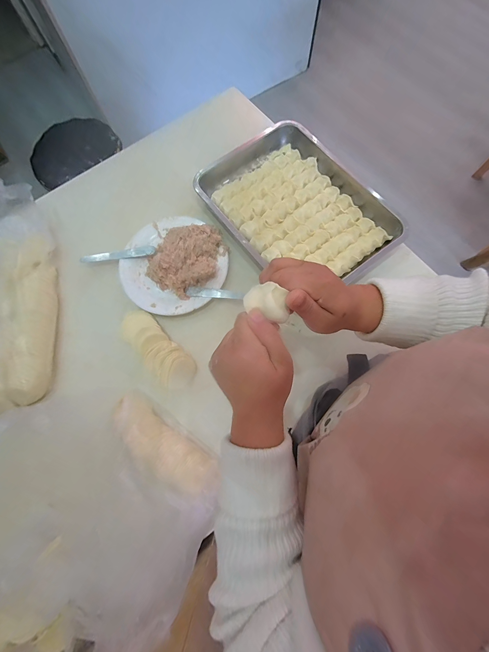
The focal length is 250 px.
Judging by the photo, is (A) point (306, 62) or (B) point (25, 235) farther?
(A) point (306, 62)

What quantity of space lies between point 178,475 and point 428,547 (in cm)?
33.8

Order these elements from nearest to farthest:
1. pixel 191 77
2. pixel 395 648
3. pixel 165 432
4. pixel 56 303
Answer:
pixel 395 648 → pixel 165 432 → pixel 56 303 → pixel 191 77

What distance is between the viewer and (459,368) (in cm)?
19.8

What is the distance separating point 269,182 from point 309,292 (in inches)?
17.37

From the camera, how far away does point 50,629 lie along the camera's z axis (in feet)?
1.24

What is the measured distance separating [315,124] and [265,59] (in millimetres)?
524

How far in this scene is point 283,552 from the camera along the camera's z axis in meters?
0.23

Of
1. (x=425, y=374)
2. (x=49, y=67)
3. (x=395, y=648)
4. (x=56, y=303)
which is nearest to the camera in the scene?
(x=395, y=648)

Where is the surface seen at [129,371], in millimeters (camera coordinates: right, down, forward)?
(-226, 89, 501)

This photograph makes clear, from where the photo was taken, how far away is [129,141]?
1.49m

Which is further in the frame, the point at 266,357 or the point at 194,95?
the point at 194,95

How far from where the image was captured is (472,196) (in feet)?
4.75

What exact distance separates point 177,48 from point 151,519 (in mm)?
2046

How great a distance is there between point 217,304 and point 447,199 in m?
1.67

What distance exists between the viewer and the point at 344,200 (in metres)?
0.56

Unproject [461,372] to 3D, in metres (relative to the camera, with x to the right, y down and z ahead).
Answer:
(0.167, 0.036, 0.196)

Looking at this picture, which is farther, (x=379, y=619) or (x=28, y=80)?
(x=28, y=80)

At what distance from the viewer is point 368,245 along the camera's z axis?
531mm

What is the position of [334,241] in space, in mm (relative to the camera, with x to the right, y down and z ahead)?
(190, -177, 538)

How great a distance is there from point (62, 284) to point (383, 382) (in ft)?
2.02

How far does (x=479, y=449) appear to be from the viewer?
0.526 ft

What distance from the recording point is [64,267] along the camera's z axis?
0.55 metres
